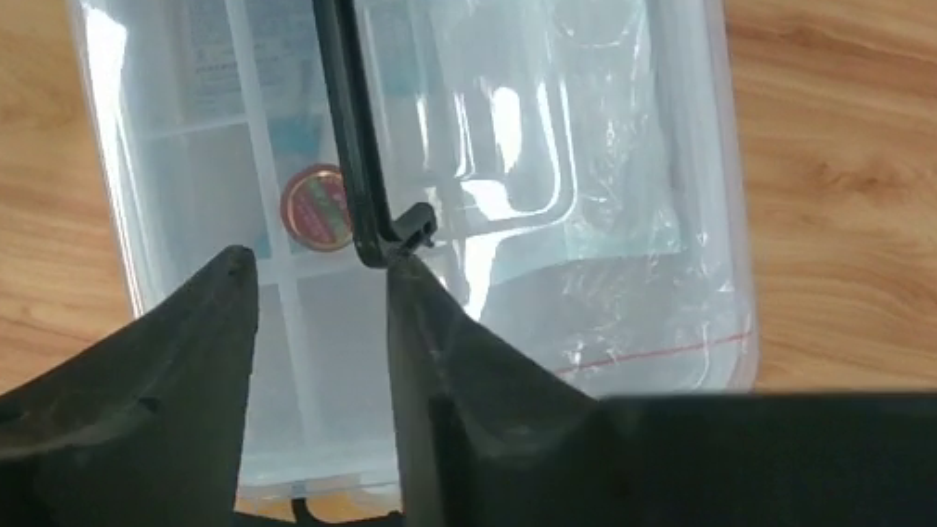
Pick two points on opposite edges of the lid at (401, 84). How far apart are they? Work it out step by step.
True size ≈ 17.0 cm
Edge pixels: (95, 127), (722, 41)
Size in the image = √((722 - 95)² + (127 - 41)²) = 633 px
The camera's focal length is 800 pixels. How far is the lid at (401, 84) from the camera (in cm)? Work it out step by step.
Distance = focal length × true size / size in the image = 800 × 17.0 / 633 = 21.5 cm
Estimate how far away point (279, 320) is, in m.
0.23
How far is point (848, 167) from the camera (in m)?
0.34
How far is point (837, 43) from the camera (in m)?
0.34
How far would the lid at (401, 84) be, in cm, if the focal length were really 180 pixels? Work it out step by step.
Distance = focal length × true size / size in the image = 180 × 17.0 / 633 = 4.8 cm
